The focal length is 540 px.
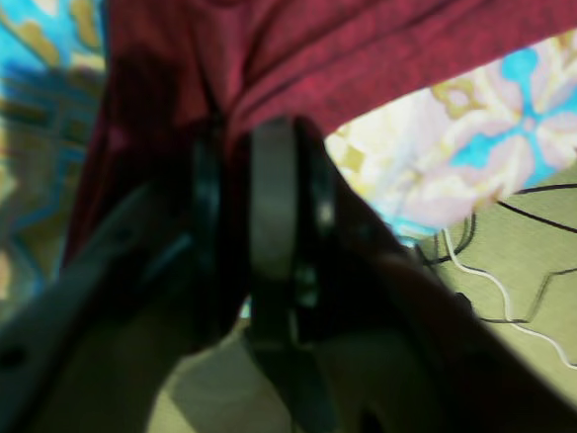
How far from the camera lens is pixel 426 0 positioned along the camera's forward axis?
14.4 centimetres

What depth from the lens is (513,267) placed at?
1.115 m

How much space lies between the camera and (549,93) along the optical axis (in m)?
0.182

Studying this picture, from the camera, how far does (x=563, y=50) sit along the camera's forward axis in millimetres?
176

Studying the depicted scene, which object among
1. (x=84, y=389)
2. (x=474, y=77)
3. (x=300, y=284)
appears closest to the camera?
(x=84, y=389)

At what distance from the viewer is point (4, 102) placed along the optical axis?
144mm

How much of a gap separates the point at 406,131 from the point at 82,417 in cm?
13.6

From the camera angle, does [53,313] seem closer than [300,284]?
Yes

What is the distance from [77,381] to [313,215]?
45 mm

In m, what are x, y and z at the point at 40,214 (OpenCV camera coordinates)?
(-0.076, -0.001, 0.160)

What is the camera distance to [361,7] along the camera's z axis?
140mm

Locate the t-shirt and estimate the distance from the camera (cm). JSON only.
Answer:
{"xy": [250, 34], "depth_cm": 13.2}

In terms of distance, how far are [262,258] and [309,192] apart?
0.014 metres

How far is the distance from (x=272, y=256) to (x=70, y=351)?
1.54 inches

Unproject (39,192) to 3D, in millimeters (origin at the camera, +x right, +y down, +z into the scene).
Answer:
(-75, -7, 157)

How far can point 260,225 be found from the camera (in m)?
0.092

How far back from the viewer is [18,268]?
16.5 cm

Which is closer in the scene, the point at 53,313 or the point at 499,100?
the point at 53,313
